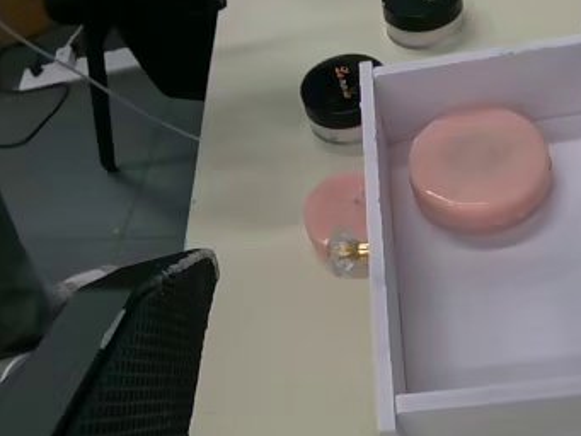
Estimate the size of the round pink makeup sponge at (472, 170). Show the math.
Actual size ≈ 5.2 cm
Opposite edges: (409, 170), (551, 170)
Size in pixels = 551 - 409 = 142 px
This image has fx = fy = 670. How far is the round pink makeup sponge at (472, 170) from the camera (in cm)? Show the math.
Distance from the camera = focal length * actual size / size in pixels = 670 * 5.2 / 142 = 24.5 cm
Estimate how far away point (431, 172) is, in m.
0.254
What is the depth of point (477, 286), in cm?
24.0
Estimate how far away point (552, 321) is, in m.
0.228
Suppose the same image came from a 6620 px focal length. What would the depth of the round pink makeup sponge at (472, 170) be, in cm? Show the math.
Distance from the camera = focal length * actual size / size in pixels = 6620 * 5.2 / 142 = 242.4 cm
